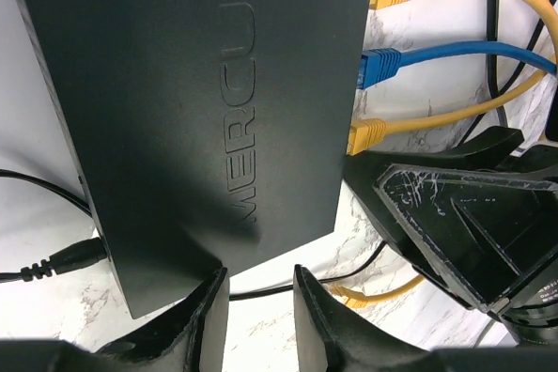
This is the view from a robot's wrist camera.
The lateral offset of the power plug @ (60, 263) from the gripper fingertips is 6.5 centimeters left.
